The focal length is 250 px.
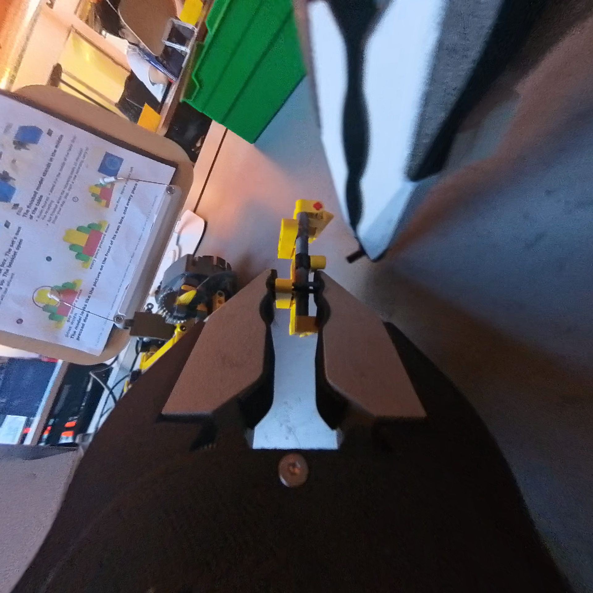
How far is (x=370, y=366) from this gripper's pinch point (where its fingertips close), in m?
0.087

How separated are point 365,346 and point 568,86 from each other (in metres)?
0.149

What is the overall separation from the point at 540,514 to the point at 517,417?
0.029 metres

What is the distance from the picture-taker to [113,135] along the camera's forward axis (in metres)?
0.349

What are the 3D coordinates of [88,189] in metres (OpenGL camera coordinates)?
(-0.284, 0.146, -0.339)

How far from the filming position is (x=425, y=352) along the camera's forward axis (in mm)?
122

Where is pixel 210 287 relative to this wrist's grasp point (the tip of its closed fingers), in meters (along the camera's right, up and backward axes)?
(-0.077, -0.006, -0.072)

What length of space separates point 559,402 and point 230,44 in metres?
0.399

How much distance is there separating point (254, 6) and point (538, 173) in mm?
315

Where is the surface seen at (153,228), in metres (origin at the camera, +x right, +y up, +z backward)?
(-0.196, 0.094, -0.342)

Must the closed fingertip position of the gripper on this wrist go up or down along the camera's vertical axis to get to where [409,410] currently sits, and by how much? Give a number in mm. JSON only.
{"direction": "down", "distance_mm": 45}

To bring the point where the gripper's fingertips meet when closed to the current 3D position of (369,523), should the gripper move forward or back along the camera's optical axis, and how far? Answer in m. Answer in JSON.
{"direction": "back", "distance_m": 0.109}

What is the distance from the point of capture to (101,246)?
13.44 inches

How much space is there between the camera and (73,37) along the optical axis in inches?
181.75

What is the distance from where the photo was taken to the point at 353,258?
0.170m

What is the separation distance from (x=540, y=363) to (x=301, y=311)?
95 mm

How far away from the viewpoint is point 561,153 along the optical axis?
105mm

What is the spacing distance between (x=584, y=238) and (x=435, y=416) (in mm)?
94

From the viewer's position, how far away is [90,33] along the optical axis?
476.5 cm

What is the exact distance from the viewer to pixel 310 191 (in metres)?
0.232

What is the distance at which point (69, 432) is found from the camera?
175.7 cm

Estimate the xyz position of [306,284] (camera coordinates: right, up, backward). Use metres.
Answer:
(0.005, 0.006, -0.123)

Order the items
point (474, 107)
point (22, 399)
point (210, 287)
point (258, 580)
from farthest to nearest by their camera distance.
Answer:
point (22, 399) → point (210, 287) → point (474, 107) → point (258, 580)

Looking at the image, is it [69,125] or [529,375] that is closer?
[529,375]

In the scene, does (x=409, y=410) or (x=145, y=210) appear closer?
(x=409, y=410)

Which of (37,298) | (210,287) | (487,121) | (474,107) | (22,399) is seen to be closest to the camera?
(474,107)
